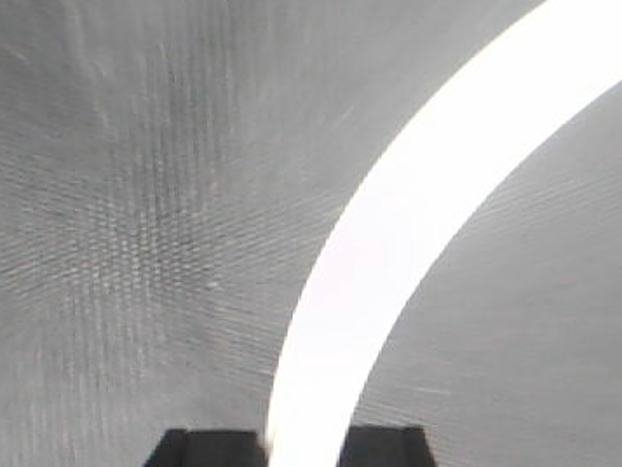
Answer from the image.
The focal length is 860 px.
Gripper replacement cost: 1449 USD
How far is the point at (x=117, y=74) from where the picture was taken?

19.2 centimetres.

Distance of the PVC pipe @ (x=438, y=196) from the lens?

9.7 centimetres.

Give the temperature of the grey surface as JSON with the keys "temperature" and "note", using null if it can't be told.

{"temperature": null, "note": "The temperature can't be told from the photo."}

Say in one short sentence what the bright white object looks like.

It looks like a smooth, curved band or tube.

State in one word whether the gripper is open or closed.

Open

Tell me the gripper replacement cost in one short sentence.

The gripper replacement cost is 1449 USD.

